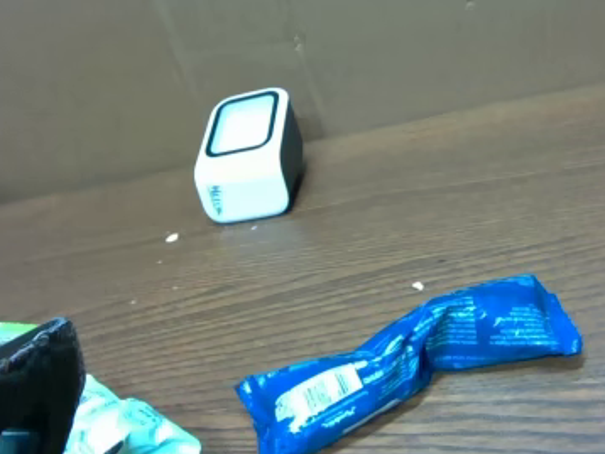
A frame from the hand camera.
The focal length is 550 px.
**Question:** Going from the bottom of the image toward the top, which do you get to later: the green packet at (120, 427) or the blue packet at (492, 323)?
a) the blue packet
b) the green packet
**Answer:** a

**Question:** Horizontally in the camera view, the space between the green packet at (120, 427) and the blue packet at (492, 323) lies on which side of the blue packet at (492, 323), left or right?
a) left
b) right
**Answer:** a

